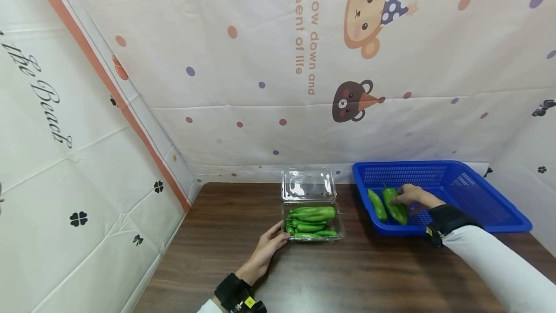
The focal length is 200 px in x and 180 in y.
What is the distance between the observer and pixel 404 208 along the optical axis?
0.562 metres

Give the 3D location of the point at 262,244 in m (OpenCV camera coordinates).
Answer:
(-0.037, 0.244, 0.497)

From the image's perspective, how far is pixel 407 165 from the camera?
65.5 cm

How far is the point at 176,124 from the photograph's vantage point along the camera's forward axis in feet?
1.894

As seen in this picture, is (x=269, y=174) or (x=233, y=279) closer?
(x=233, y=279)

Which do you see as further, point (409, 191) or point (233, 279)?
point (409, 191)

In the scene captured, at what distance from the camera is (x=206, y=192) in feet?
2.487

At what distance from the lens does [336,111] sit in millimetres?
509

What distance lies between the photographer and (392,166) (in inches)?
26.07

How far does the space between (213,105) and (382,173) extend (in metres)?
0.584

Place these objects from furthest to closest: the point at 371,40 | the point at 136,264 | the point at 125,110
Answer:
the point at 136,264 > the point at 125,110 > the point at 371,40

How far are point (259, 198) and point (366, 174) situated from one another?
386 millimetres

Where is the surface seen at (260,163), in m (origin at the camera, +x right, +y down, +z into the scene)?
(-0.059, 0.034, 0.686)

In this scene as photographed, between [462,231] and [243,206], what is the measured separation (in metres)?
0.568

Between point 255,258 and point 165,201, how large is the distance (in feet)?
1.126

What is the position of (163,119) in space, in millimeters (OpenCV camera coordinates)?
(-322, -110, 567)

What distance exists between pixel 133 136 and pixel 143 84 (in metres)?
0.145

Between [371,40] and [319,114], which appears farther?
[319,114]

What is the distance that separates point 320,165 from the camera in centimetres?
68.4

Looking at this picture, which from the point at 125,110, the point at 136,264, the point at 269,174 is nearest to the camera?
the point at 125,110

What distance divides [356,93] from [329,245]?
1.461 ft

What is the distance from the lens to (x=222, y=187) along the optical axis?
78.6cm

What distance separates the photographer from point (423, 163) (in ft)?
2.112
